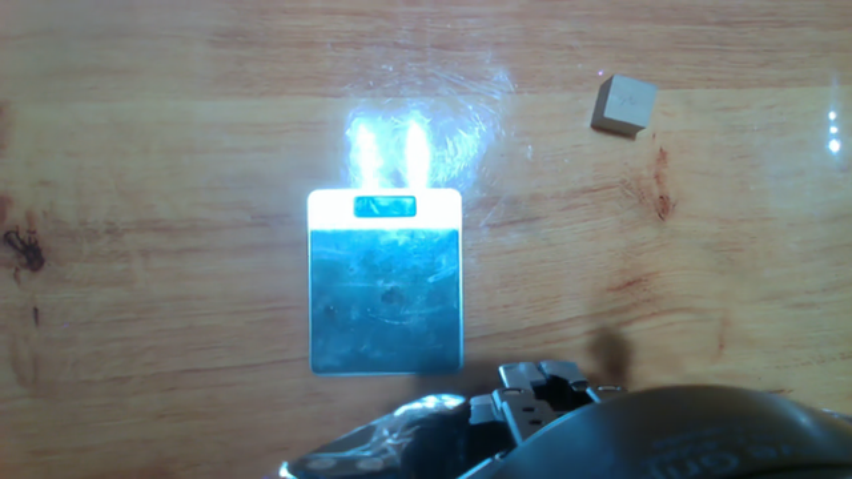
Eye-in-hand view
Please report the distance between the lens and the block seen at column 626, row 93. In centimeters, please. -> 39.8
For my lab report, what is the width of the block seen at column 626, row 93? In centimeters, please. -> 3.5
